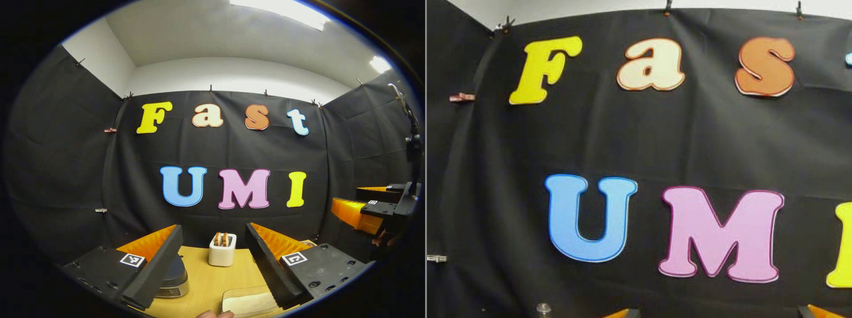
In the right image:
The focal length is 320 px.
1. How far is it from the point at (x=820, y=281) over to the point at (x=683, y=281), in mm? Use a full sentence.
The distance from the point at (x=820, y=281) to the point at (x=683, y=281) is 401 millimetres.
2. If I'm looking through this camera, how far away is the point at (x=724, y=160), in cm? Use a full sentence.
From where the picture was taken, the point at (x=724, y=160) is about 90.3 centimetres away.
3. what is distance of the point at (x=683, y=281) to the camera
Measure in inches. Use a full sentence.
The point at (x=683, y=281) appears at a camera distance of 33.5 inches.
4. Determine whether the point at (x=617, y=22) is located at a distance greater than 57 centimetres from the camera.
yes
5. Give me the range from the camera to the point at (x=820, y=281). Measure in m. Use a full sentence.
In camera coordinates, the point at (x=820, y=281) has a depth of 0.728 metres.
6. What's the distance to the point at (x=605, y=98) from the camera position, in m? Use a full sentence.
The depth of the point at (x=605, y=98) is 1.068 metres.
